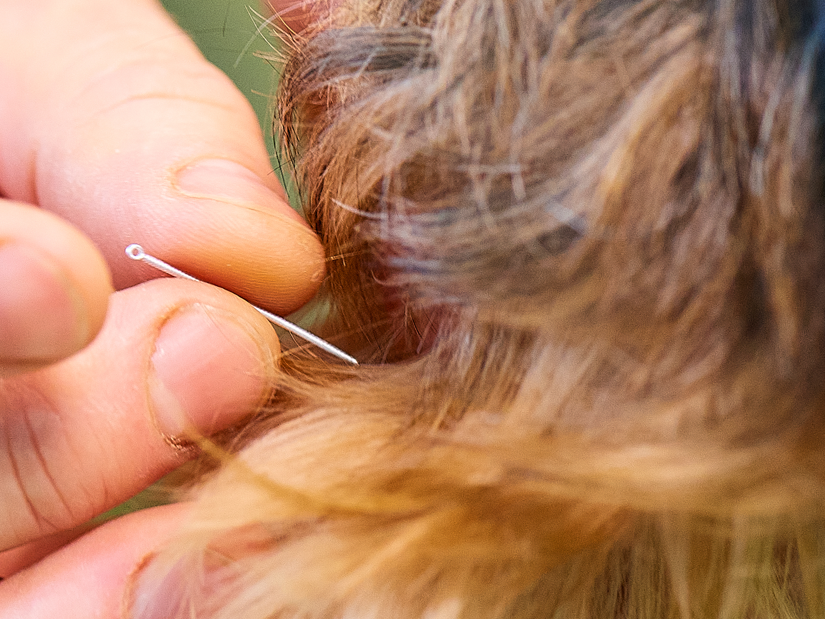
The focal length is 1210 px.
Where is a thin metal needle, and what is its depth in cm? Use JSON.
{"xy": [270, 316], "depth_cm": 10.5}
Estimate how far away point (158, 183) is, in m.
0.109
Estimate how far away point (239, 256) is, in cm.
10.4
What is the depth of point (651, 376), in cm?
7.7
